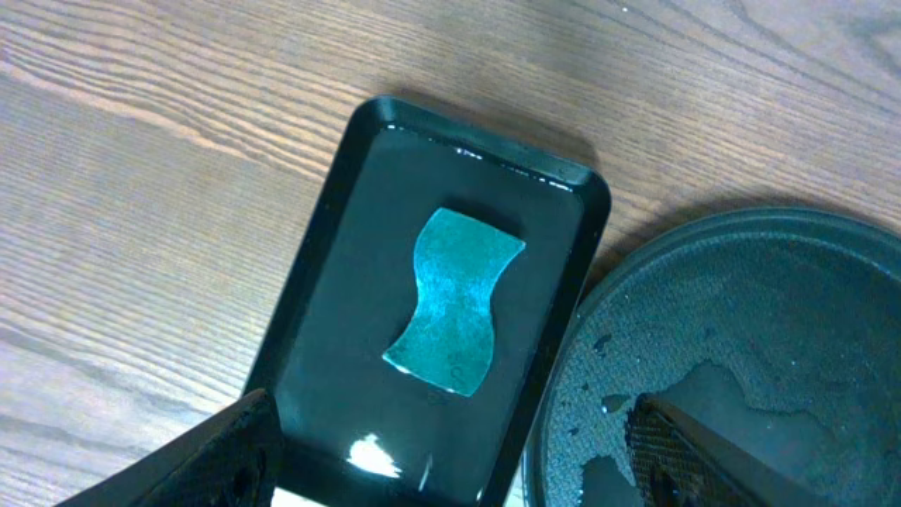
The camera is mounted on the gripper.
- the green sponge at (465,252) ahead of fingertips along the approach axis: 21.4 cm
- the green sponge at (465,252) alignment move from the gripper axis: right by 0.9 cm, down by 6.6 cm
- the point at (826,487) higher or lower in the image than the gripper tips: lower
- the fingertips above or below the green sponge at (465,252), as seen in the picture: below
